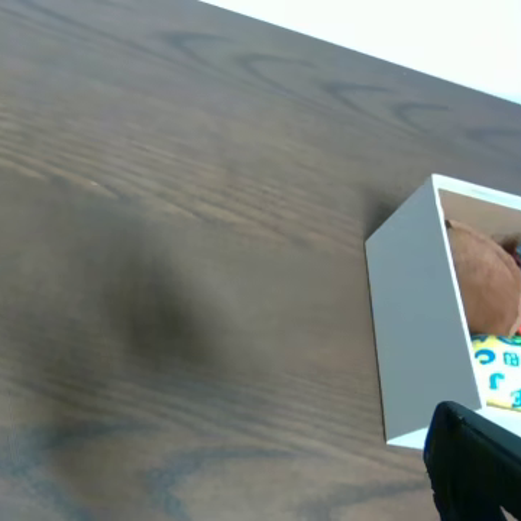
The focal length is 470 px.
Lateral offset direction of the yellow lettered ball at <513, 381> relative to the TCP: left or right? Right.
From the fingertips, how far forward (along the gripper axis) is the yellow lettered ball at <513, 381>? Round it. Approximately 17 cm.
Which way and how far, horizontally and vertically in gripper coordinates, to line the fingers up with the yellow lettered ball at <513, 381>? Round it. 21 cm right; 13 cm down.
